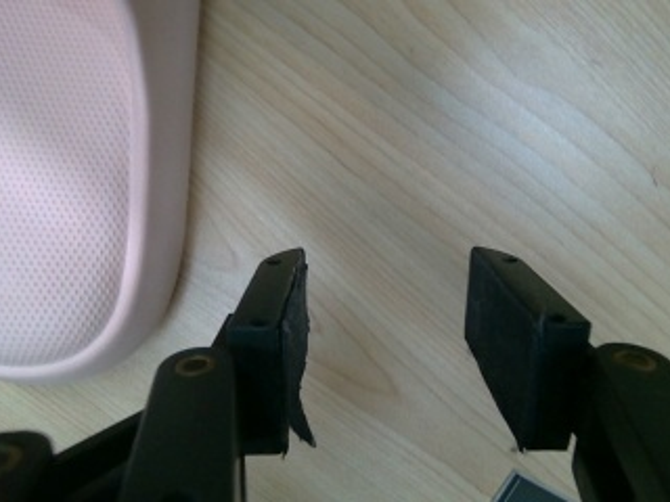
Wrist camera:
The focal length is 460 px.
**Question:** Tell me how far it is between point <645, 245> and point <300, 53>. Answer in centimetres.
**Answer:** 15.2 cm.

**Question:** How far is point <543, 59> located from point <168, 47> (centimetres)?
**Answer:** 13.2 cm.

**Question:** Given 5 cm, is point <250, 377> nearer the camera than that?
**Answer:** No.

**Question:** Point <543, 59> vs point <168, 47>: is the first one nearer the camera?
**Answer:** No.

**Question:** Estimate the distance from the camera to point <300, 53>. Answer in centimetres.
**Answer:** 16.5 cm.

**Question:** Which one is closer up, point <484, 337> or point <645, 245>?
**Answer:** Point <484, 337>.

**Question:** What distance is point <354, 469> from the camera at (centimetres)?
**Answer:** 18.3 cm.

